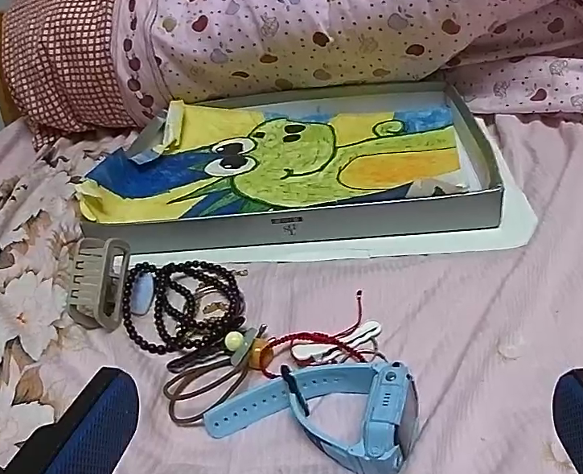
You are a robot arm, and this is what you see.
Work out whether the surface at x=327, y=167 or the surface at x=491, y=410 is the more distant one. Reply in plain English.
As for the surface at x=327, y=167 and the surface at x=491, y=410, the farther away is the surface at x=327, y=167.
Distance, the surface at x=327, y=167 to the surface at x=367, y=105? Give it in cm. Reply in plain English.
distance from the surface at x=327, y=167 to the surface at x=367, y=105 is roughly 13.1 cm
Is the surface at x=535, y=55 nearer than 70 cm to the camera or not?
yes
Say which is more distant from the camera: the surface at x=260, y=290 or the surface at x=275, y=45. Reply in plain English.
As for the surface at x=260, y=290 and the surface at x=275, y=45, the farther away is the surface at x=275, y=45.
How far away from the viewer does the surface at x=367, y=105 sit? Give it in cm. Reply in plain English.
Seen from the camera, the surface at x=367, y=105 lies at a depth of 55.1 cm.
